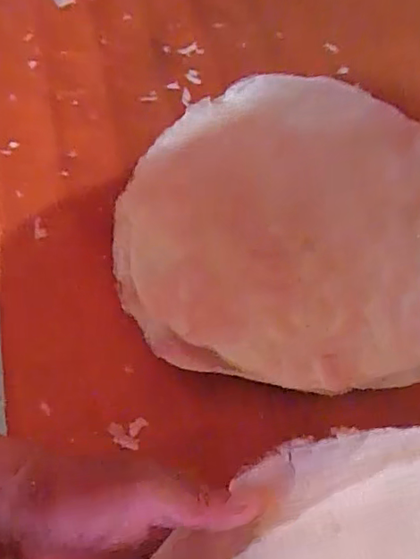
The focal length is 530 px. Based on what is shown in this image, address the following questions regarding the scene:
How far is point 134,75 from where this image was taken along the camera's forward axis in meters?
0.708

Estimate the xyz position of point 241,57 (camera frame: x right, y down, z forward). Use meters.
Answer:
(0.041, -0.270, 0.695)

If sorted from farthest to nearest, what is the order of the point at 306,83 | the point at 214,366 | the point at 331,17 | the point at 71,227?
the point at 331,17 → the point at 306,83 → the point at 71,227 → the point at 214,366

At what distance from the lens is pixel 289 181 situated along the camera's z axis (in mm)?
563

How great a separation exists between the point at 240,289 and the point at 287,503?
27.4 centimetres

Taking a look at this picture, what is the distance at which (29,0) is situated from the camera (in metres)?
0.815

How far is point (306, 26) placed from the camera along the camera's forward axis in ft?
2.388

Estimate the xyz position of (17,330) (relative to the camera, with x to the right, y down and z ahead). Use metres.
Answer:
(-0.175, 0.049, 0.497)

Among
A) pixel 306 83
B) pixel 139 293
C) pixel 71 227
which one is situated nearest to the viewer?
pixel 139 293

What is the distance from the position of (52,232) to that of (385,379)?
35.4cm

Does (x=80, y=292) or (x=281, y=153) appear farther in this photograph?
(x=281, y=153)

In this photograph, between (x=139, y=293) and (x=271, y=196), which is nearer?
(x=139, y=293)

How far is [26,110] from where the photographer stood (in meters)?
0.641

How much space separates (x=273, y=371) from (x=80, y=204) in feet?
0.873

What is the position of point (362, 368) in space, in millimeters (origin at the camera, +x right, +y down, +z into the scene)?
(133, 78, 451)

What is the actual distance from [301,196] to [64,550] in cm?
40.7

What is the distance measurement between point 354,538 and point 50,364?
1.038 feet

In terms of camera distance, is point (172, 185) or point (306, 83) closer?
point (172, 185)

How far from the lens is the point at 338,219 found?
0.545m

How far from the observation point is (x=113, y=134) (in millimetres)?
628

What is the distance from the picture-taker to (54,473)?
25.5 cm

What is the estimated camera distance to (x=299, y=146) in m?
0.588

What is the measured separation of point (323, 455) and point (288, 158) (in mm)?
387
